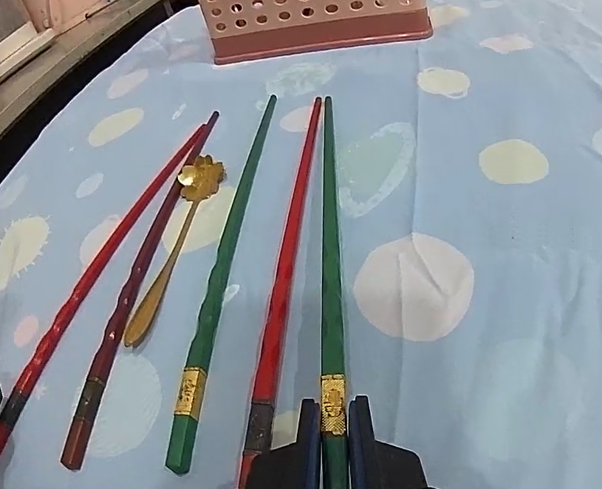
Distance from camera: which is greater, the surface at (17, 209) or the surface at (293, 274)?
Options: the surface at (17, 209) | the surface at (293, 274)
the surface at (17, 209)
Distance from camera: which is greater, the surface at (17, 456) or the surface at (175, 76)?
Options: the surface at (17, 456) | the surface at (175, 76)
the surface at (175, 76)
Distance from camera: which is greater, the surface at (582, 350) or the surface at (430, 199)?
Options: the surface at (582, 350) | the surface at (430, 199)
the surface at (430, 199)
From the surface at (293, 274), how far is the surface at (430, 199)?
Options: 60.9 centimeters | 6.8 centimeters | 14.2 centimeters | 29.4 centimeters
6.8 centimeters
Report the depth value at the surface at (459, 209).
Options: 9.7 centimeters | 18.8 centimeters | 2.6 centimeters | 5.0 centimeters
18.8 centimeters
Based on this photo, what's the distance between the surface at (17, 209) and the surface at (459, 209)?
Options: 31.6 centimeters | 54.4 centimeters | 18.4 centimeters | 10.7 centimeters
31.6 centimeters
